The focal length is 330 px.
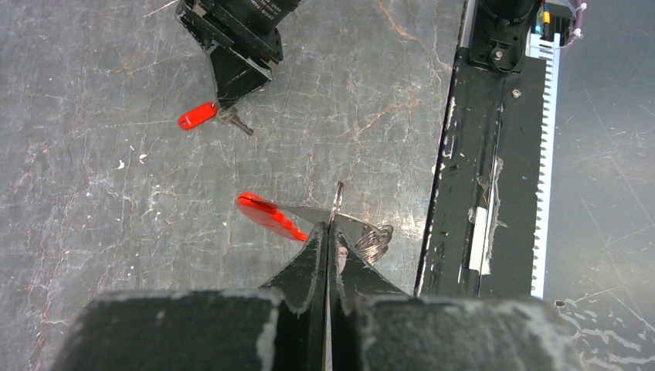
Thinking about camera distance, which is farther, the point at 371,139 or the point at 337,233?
the point at 371,139

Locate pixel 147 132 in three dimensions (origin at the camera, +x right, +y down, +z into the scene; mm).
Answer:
(-217, -63, 390)

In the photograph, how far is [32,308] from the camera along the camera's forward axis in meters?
0.331

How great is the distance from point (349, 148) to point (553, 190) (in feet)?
0.778

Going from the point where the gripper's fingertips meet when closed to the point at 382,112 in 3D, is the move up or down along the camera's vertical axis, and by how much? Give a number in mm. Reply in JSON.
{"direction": "up", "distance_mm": 108}

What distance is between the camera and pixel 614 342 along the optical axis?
331 millimetres

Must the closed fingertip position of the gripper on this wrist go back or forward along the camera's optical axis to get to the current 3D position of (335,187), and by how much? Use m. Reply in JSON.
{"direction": "forward", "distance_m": 0.226}

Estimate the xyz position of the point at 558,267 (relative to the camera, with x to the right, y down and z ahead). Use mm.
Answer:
(240, 86, 352)

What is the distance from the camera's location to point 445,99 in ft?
1.348

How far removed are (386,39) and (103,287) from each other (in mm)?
435

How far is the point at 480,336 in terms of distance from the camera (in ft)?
0.101

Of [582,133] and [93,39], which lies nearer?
[582,133]

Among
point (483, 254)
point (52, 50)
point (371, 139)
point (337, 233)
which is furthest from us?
point (52, 50)

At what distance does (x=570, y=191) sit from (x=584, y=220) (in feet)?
0.115

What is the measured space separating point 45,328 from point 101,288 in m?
0.060

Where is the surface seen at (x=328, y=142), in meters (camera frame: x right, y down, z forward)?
(-0.005, -0.051, 0.391)

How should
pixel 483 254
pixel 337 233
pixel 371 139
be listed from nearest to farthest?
pixel 337 233 < pixel 483 254 < pixel 371 139

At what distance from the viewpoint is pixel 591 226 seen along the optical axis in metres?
0.365

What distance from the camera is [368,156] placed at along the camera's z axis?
0.387 meters

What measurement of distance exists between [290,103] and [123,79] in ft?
0.685

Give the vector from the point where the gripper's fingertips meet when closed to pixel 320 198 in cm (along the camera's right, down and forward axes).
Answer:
(-1.1, -0.6, 22.2)

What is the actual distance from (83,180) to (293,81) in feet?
0.871

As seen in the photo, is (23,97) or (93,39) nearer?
(23,97)

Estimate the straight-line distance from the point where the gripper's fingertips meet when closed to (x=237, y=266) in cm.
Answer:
23.0

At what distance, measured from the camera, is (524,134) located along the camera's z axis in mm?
396

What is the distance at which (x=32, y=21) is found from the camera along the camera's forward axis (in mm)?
432

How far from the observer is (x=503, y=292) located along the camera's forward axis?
34.3 centimetres
